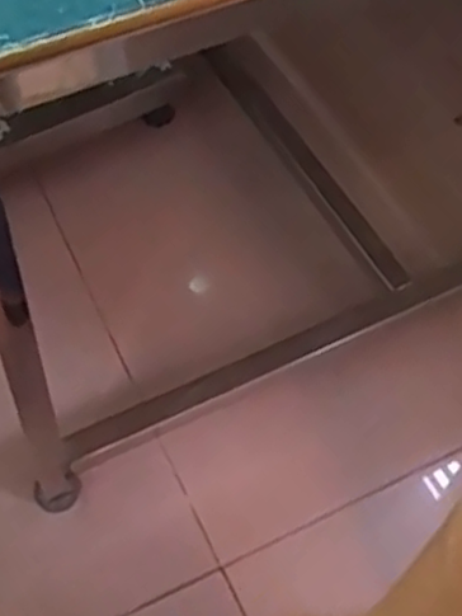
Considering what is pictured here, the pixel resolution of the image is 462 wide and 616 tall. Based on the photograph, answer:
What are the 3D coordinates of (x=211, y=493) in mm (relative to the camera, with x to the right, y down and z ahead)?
(-29, 255, 1268)

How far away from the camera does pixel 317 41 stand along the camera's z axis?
5.288ft

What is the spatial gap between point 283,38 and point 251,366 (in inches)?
26.66

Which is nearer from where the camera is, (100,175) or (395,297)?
(395,297)

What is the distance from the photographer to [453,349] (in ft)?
4.254

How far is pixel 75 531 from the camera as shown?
125.3 cm

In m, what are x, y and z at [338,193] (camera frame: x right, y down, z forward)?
(0.218, -0.233, 1.778)

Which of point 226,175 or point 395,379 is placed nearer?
point 395,379

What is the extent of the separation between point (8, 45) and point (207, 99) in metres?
1.062

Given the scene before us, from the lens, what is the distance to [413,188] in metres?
1.771

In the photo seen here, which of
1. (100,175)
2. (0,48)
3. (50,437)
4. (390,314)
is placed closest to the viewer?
(0,48)

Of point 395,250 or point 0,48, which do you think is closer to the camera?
point 0,48

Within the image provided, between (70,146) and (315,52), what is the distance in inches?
19.74

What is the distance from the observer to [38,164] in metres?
1.485

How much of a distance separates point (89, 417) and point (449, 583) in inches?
38.95

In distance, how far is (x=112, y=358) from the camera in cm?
141.7

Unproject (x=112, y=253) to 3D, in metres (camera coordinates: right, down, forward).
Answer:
(-0.225, -0.104, 1.653)

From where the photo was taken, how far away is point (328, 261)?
183.0 centimetres

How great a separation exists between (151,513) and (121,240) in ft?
1.904

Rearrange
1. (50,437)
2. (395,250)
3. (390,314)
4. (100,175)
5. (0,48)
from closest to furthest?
(0,48) → (50,437) → (390,314) → (100,175) → (395,250)

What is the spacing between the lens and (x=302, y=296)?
6.051 ft

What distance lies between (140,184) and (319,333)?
533mm

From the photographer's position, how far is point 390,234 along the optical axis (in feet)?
5.940
